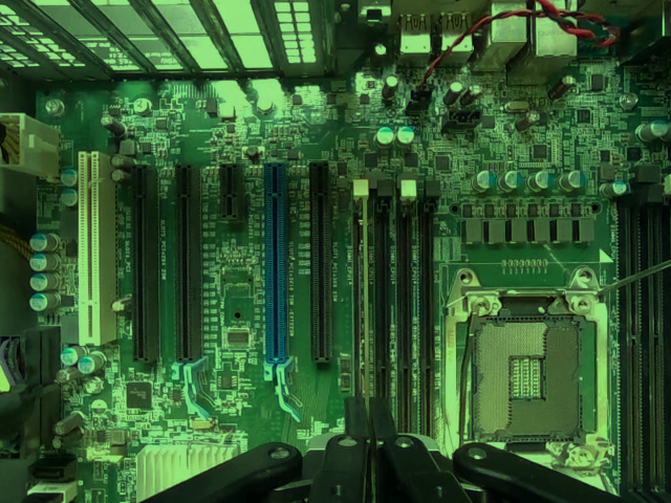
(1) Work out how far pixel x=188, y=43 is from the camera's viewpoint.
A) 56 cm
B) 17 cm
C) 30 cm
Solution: B
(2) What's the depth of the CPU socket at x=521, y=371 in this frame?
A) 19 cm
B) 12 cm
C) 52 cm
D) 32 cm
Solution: A
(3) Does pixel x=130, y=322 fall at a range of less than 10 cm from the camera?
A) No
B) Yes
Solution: A
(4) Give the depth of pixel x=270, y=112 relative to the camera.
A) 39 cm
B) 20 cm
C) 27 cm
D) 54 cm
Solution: B
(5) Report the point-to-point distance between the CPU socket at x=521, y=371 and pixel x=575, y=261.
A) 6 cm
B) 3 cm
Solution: A
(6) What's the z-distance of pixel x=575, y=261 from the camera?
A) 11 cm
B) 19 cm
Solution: B
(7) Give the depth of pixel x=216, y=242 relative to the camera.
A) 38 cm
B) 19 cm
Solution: B
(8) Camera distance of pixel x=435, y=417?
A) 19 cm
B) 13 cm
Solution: A
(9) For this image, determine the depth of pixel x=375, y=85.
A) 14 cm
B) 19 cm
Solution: B
